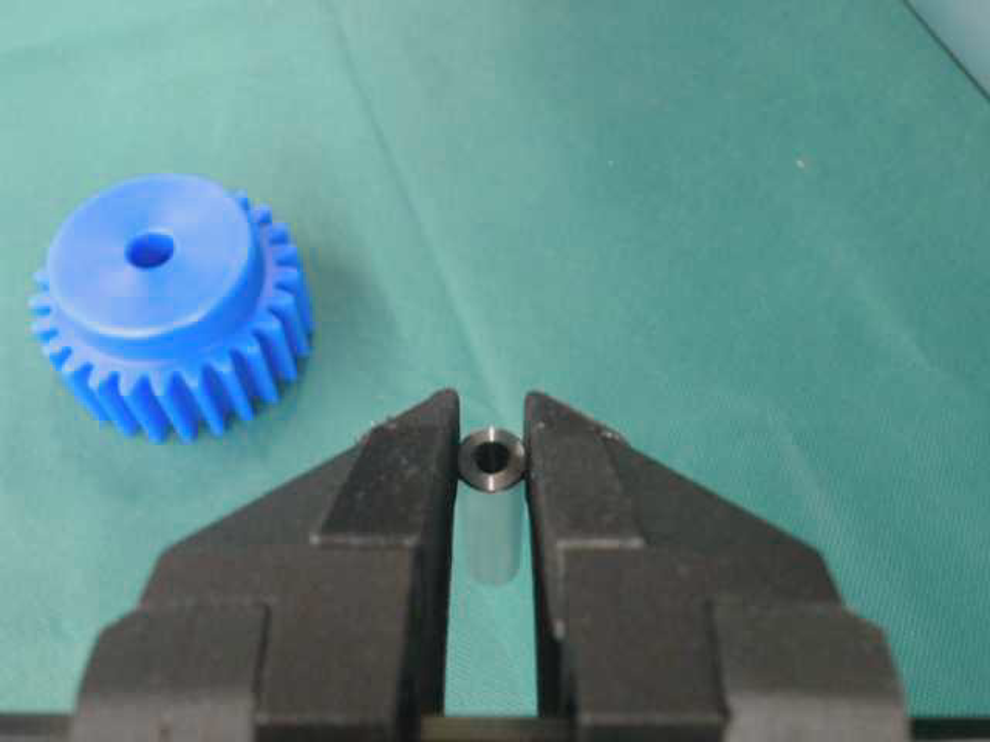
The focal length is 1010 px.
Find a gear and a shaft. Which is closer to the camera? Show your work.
Gear: pixel (169, 306), depth: about 27.6 cm
Shaft: pixel (495, 458), depth: about 15.6 cm
Depths: 15.6 < 27.6
Answer: shaft
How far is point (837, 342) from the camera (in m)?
0.32
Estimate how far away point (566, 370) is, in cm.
31.5
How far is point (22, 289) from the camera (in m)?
0.33
